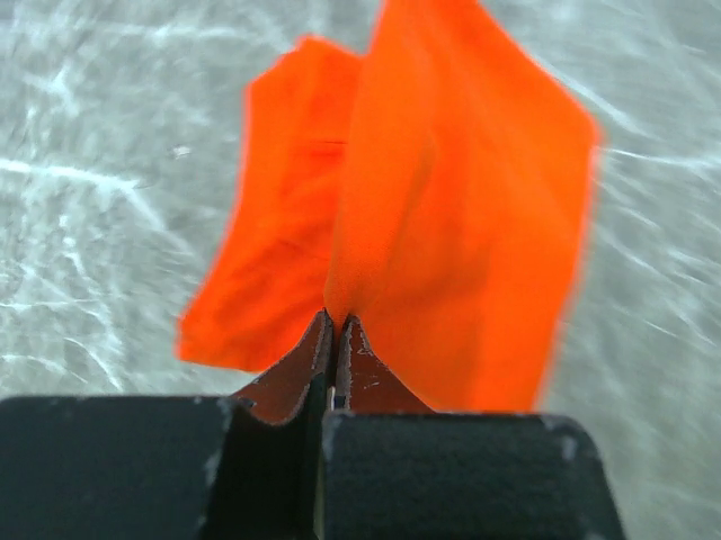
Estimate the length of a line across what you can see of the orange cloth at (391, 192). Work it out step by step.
Actual size ~ 23.2 cm
Edge pixels: (246, 161), (582, 233)
Size in the image = sqrt((582 - 246)**2 + (233 - 161)**2) = 344 px
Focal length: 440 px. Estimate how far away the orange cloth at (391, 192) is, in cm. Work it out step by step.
Distance from the camera = focal length * actual size / size in the image = 440 * 23.2 / 344 = 29.7 cm
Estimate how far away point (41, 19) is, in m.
0.303
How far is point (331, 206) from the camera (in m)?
0.267
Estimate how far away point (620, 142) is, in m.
0.316
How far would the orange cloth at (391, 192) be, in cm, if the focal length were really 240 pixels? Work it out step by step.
Distance from the camera = focal length * actual size / size in the image = 240 * 23.2 / 344 = 16.2 cm
